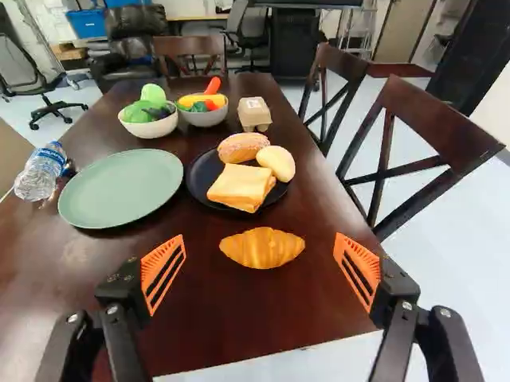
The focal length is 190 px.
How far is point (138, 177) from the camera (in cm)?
45.0
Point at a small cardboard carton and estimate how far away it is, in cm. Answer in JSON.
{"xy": [255, 114], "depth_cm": 57.7}
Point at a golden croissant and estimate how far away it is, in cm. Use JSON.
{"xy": [263, 247], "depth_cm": 29.7}
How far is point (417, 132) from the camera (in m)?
0.480
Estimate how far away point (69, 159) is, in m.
0.508
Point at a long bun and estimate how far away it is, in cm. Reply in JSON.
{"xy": [241, 146], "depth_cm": 46.7}
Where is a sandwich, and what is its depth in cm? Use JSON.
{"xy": [238, 186], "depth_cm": 37.9}
